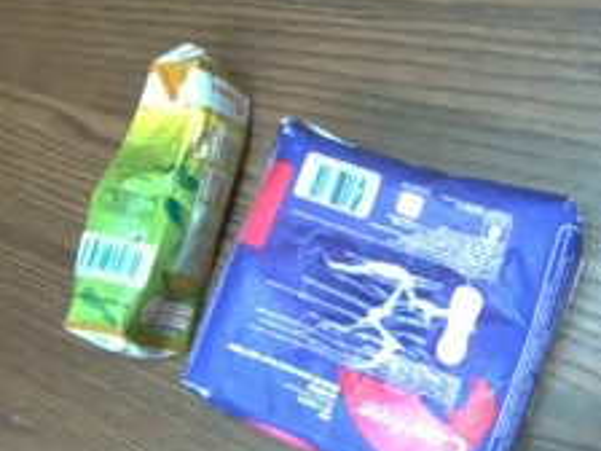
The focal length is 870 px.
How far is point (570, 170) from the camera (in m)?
0.379
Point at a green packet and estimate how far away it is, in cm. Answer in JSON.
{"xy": [159, 199], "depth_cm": 38.2}
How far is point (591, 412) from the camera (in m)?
0.354
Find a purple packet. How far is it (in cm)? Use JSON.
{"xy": [403, 264], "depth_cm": 33.2}
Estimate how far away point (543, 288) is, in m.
0.321
